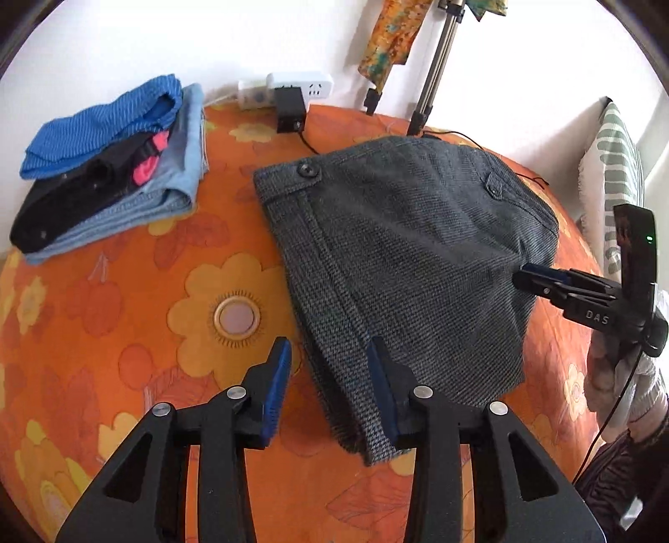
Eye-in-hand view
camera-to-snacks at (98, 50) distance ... Not found
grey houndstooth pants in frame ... True
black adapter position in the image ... (288, 100)
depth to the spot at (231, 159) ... 0.25 m
